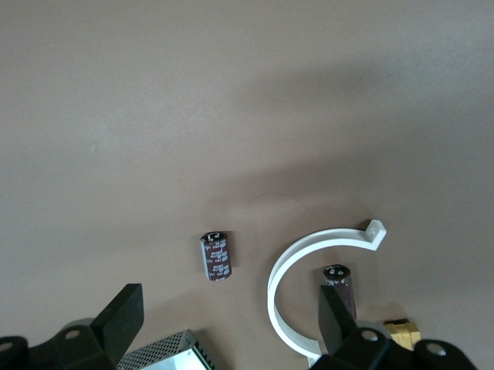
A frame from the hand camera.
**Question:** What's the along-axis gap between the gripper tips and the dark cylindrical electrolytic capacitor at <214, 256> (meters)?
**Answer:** I'd say 0.150 m.

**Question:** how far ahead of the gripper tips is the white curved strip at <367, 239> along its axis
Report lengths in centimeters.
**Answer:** Estimated 15.1 cm.

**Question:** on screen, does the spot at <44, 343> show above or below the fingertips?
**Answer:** In the photo, the spot at <44, 343> is below the fingertips.

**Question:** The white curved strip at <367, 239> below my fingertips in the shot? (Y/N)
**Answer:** N.

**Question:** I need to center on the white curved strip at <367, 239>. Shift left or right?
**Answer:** I'm going with right.

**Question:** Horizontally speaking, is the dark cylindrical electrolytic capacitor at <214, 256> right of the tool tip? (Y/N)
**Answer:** N

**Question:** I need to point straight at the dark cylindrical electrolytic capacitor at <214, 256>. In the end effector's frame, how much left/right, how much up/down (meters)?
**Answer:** The gripper should go 0.026 m left and 0.023 m down.

